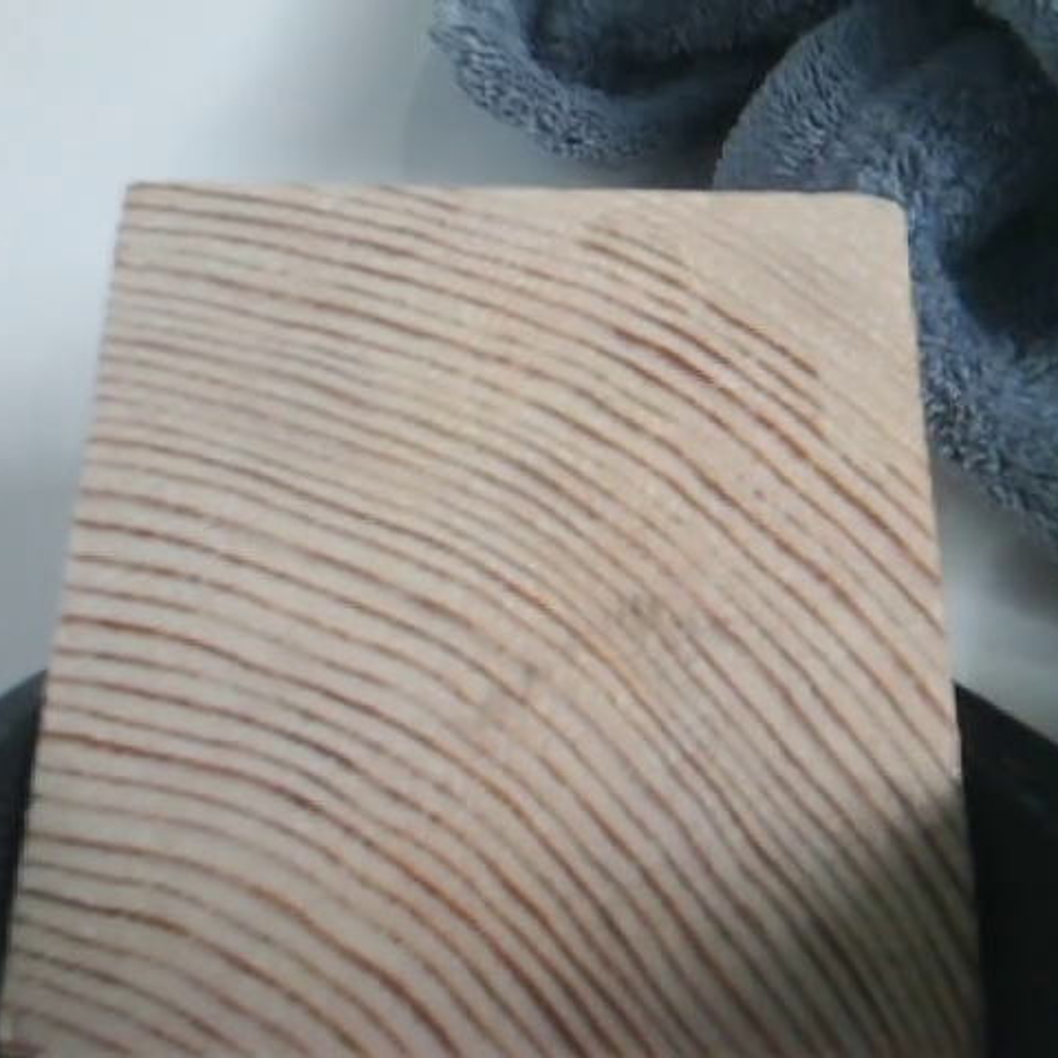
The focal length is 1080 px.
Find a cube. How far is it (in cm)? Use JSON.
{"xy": [486, 640], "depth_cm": 8.8}
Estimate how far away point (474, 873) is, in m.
0.08
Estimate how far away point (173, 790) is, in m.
0.09
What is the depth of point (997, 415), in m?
0.15
